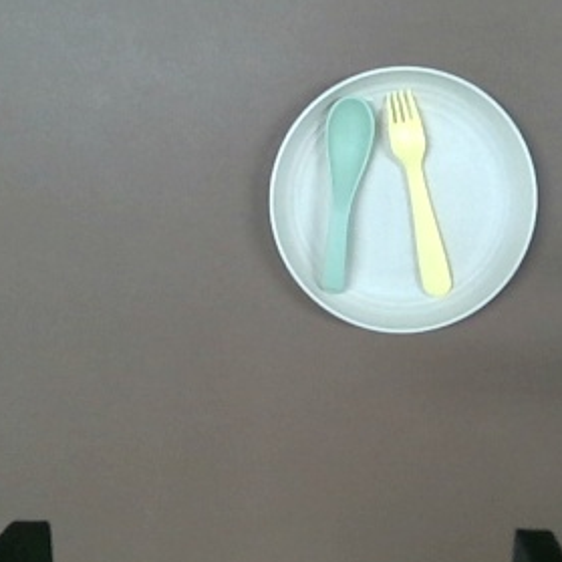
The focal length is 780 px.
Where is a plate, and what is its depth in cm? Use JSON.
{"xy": [480, 174], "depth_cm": 59.8}
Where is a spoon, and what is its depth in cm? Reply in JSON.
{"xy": [351, 119], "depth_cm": 58.3}
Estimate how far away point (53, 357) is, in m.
0.643
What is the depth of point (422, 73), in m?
0.581
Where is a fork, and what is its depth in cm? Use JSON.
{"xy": [403, 127], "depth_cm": 58.6}
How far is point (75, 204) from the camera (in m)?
0.619
